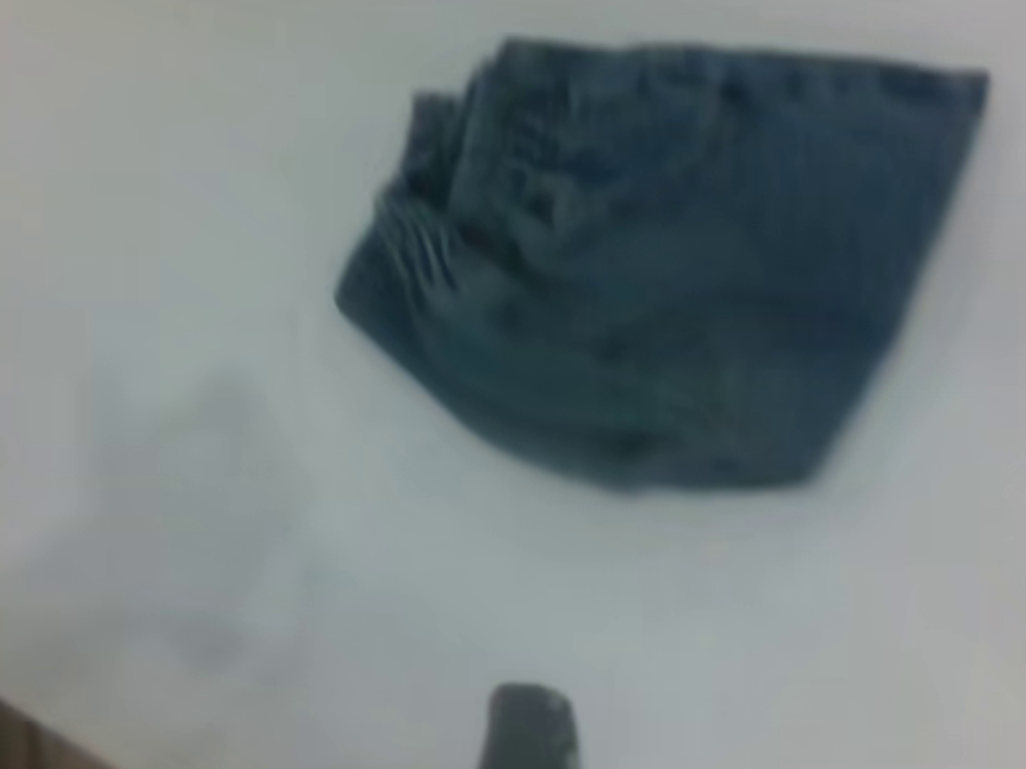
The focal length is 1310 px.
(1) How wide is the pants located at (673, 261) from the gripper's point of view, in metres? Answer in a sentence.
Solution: Measured across, the pants located at (673, 261) comes to 0.260 metres.
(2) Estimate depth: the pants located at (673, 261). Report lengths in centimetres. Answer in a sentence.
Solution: The pants located at (673, 261) appears at a camera distance of 59.3 centimetres.
